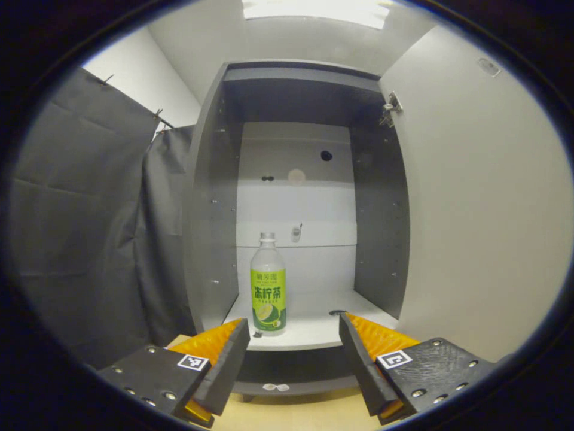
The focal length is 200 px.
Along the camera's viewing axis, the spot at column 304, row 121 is 0.576 m out.
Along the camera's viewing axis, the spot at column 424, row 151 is 0.240 m out.
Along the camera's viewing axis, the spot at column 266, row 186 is 0.562 m out.
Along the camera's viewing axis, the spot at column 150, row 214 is 0.854 m out.
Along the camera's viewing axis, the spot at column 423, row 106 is 0.211 m out.
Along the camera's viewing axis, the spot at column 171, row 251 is 0.836 m out.
